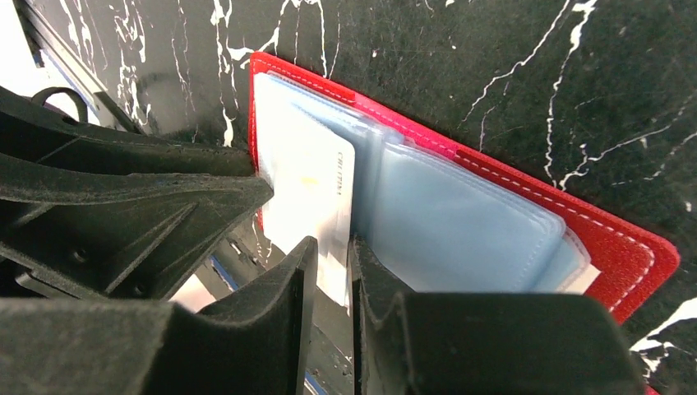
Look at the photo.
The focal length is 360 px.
In this image, the depth of point (671, 221) is roughly 0.08m.
In this image, the depth of point (604, 39) is roughly 0.08m.
In this image, the depth of point (355, 203) is roughly 0.14m.
In this image, the depth of point (345, 332) is roughly 0.20m.
In this image, the depth of point (477, 206) is roughly 0.11m.
In this image, the depth of point (579, 225) is roughly 0.09m.
Relative to the camera, point (538, 278) sits at a depth of 0.10m.
